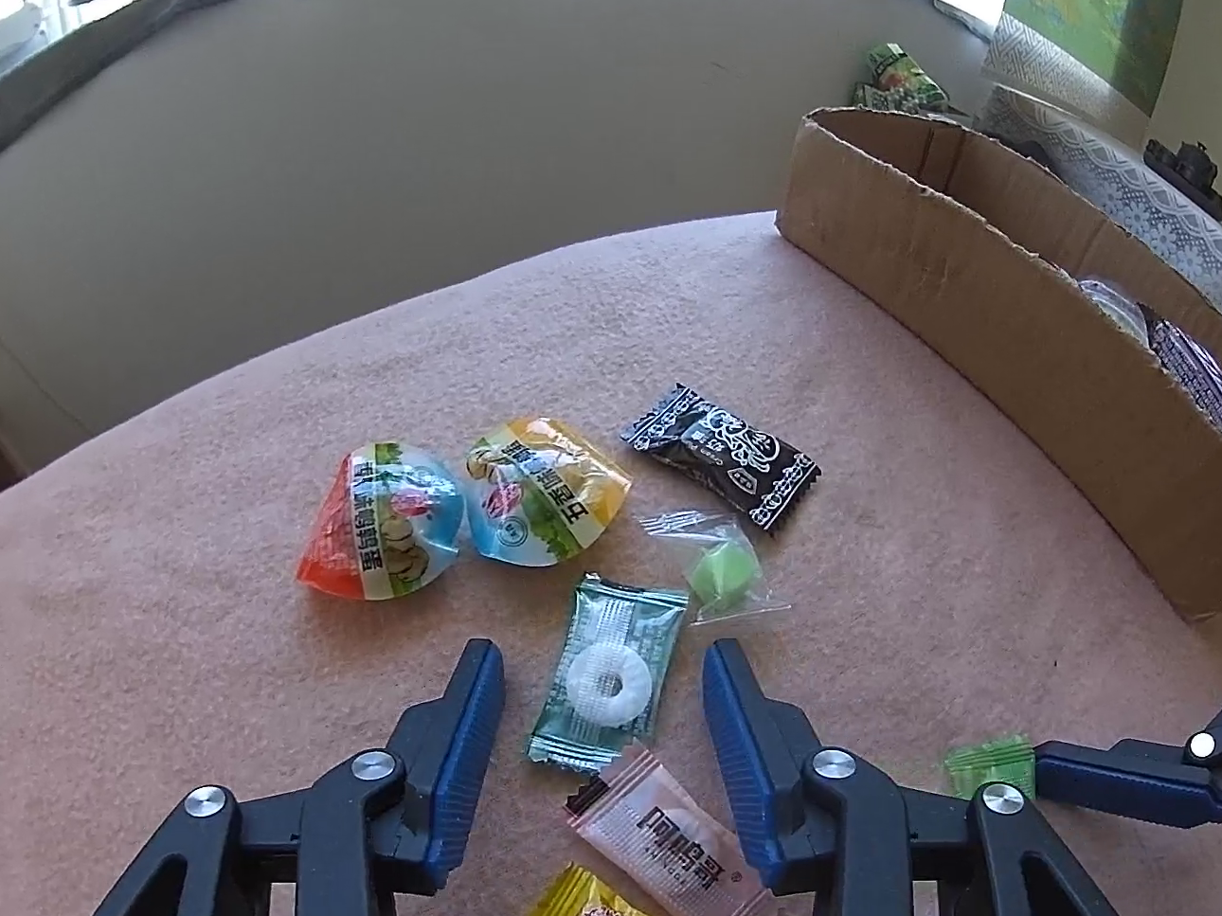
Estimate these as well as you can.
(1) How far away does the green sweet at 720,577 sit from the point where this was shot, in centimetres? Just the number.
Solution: 13
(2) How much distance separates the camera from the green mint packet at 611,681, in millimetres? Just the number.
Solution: 115
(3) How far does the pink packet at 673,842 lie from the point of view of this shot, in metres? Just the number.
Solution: 0.10
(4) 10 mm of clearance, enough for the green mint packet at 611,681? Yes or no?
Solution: No
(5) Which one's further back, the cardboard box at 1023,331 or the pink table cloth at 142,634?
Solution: cardboard box
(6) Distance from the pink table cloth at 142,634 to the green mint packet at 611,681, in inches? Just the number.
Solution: 5
